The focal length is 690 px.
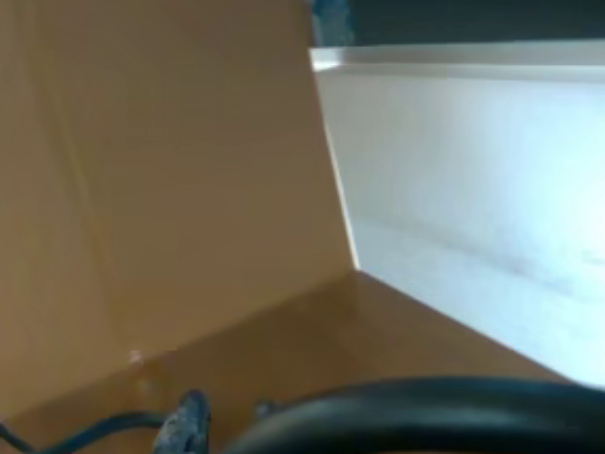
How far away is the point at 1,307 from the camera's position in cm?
96.2

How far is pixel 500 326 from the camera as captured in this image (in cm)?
93.3

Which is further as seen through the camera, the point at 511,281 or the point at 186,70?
the point at 186,70

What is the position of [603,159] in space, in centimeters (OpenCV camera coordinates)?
(29.1, -6.7, 69.0)

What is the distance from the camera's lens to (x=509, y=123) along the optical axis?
0.785 meters

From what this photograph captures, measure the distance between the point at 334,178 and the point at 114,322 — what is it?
0.436 metres

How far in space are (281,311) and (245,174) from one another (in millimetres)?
239

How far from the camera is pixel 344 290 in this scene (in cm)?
117.7

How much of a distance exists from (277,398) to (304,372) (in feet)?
0.213

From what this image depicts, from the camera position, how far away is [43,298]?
98.7cm

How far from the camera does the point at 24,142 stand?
3.019 feet

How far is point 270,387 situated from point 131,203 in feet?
1.108

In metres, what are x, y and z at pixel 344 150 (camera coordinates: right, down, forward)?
(0.067, -0.127, 1.143)

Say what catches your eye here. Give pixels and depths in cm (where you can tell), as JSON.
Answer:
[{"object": "brown cardboard panel", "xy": [13, 106], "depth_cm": 90.2}, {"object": "thick-looking cord", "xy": [561, 433]}]

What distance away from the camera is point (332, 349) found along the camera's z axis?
101.3 centimetres

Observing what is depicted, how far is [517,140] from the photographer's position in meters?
0.784

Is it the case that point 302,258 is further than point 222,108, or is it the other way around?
point 302,258

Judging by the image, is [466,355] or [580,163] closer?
[580,163]
